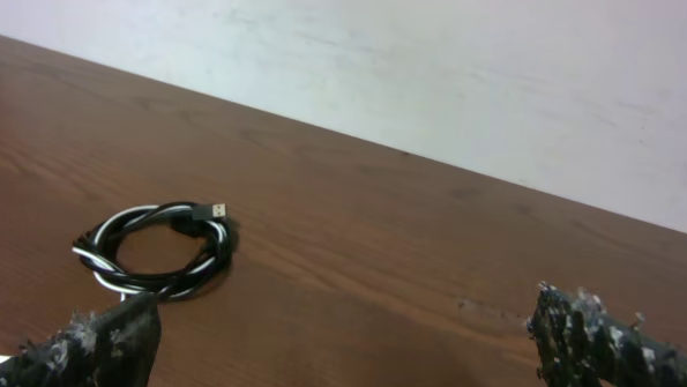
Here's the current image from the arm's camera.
Let me know the depth of the metal-tipped black plug at (214,208). No need to be exact. Don't use digits.
thirty-five centimetres

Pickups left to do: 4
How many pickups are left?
4 pickups

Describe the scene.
A coiled black and white cable with a USB plug lies on a brown wood-grain surface, with a pale wall behind it. Two dark, rough-textured gripper fingers show at the bottom left and bottom right, with nothing held between them.

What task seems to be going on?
Possibly picking up a coiled cable

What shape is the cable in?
It is wound into a rounded loop.

